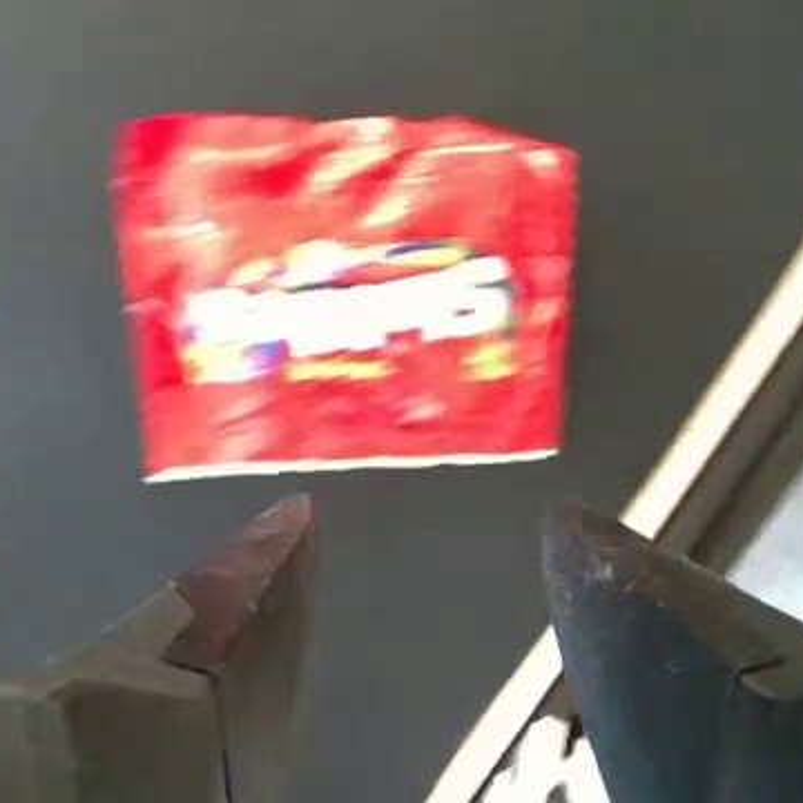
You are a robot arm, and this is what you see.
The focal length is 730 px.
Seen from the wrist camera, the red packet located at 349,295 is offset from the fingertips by 0.6 in left.
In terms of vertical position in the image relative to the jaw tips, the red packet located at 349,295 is further up.
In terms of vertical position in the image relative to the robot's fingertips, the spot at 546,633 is further down.
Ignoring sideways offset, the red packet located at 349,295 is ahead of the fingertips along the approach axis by 1.6 in.
